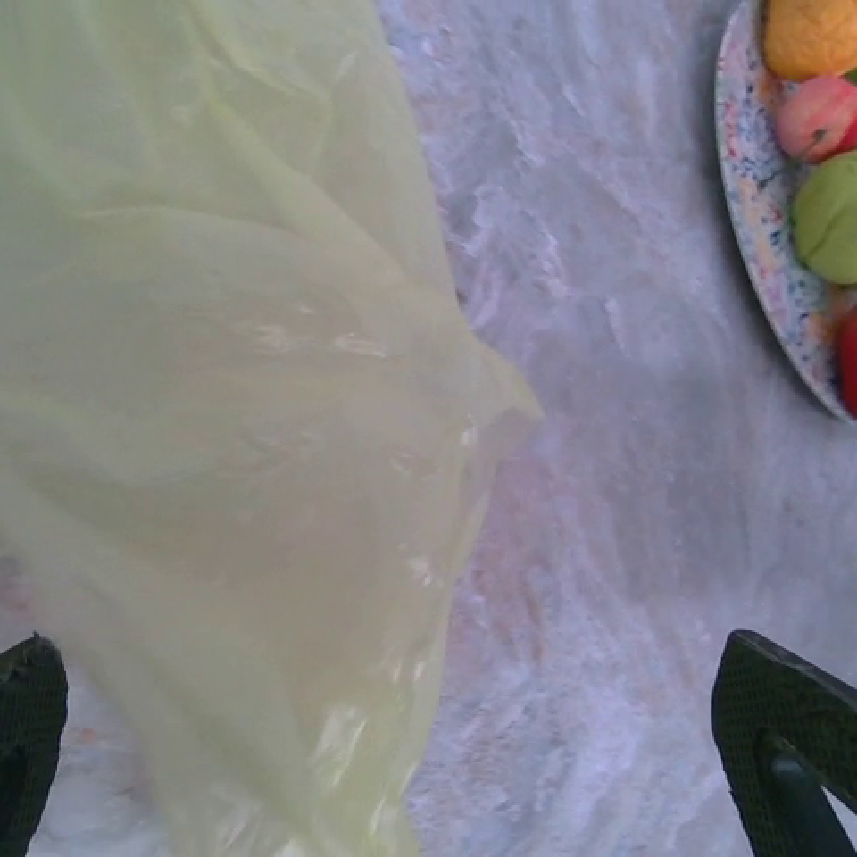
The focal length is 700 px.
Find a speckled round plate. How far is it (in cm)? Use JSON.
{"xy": [804, 307], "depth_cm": 35.5}
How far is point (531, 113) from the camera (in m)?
0.264
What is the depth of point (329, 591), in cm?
18.3
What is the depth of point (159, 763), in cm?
15.5
